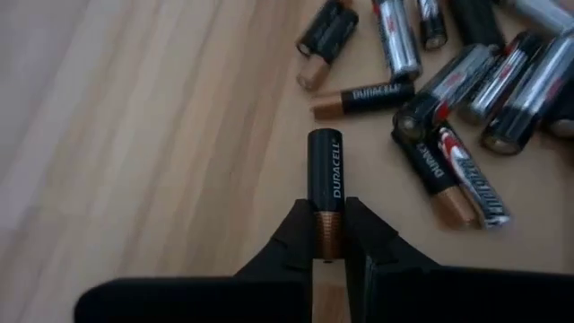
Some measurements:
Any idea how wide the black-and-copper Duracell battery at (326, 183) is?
1.3 centimeters
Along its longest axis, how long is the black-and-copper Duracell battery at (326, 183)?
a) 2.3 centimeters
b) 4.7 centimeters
b
